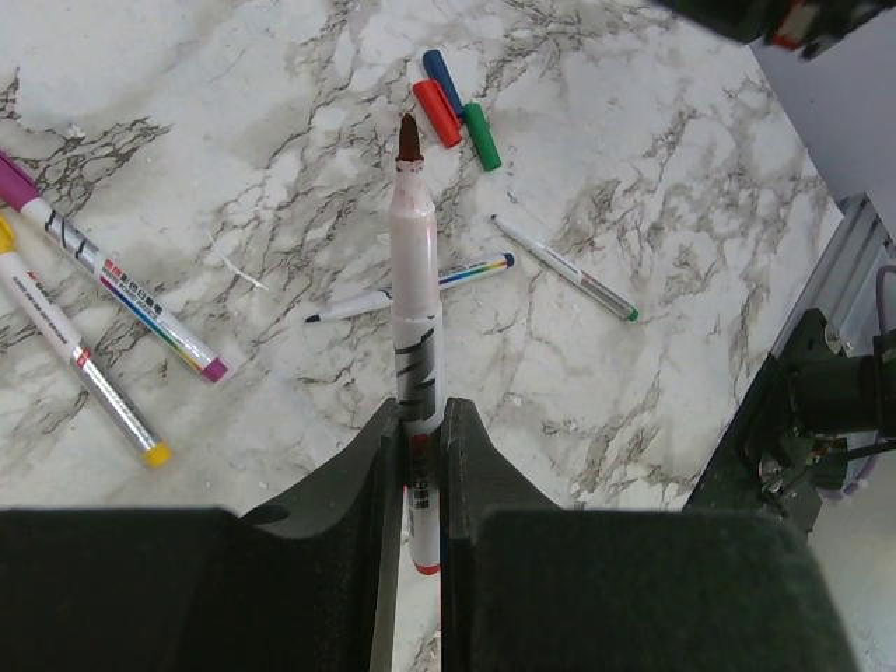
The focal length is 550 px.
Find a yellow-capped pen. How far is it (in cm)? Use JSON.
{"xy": [77, 350], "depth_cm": 21.3}
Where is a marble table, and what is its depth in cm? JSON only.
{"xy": [672, 182], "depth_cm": 44.9}
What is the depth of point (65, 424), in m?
0.215
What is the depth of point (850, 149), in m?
0.595
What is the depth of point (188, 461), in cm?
23.5
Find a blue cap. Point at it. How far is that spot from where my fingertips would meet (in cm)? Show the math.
Where the fingertips would meet: at (426, 411), depth ≈ 14.9 cm
Blue cap: at (444, 76), depth ≈ 33.2 cm
Ahead = object depth - fingertip depth = 33.2 - 14.9 = 18.3 cm
Right of the fingertips ≈ 0.2 cm
Down from the fingertips ≈ -18.1 cm
Distance = sqrt(ahead^2 + right^2 + down^2) = sqrt(18.3^2 + 0.2^2 + (-18.1)^2) = 25.7 cm
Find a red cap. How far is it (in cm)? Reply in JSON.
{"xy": [436, 114], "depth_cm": 32.6}
